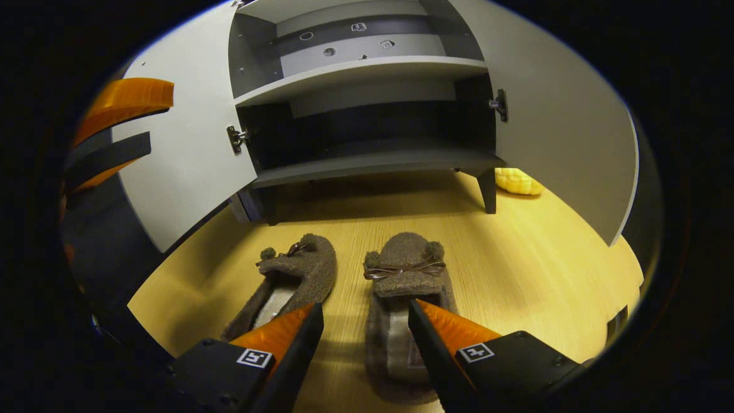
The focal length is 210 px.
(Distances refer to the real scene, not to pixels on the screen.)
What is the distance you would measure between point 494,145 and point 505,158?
4.6cm

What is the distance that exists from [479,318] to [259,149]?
0.514 metres

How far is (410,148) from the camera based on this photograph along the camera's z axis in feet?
1.288

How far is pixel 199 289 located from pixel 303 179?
0.332 m

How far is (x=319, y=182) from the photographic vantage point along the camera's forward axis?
2.126 ft

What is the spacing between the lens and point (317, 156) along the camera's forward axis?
0.446m

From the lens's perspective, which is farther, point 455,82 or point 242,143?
point 455,82

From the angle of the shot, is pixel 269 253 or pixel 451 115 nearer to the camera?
pixel 269 253

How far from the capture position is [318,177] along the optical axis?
1.102 ft

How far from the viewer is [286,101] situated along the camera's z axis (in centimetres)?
47.7

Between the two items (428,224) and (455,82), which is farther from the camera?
(455,82)

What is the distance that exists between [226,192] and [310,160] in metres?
0.194

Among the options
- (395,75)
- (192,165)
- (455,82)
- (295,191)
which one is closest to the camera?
(192,165)

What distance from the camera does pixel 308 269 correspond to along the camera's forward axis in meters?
0.210

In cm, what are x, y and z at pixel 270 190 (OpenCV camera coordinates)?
(-24.7, -5.0, 47.2)

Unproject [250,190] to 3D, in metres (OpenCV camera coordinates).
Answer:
(-0.288, -0.049, 0.437)

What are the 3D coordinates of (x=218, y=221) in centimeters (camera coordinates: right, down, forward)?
(-48.0, 4.7, 52.2)

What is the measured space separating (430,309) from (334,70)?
36.0 centimetres

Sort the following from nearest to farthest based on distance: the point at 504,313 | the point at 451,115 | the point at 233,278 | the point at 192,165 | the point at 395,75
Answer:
the point at 504,313
the point at 192,165
the point at 233,278
the point at 395,75
the point at 451,115

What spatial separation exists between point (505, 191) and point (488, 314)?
0.361 meters

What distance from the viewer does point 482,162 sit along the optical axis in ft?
0.934

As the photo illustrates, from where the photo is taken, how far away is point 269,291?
8.75 inches

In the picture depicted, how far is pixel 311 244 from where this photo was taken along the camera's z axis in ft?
0.820
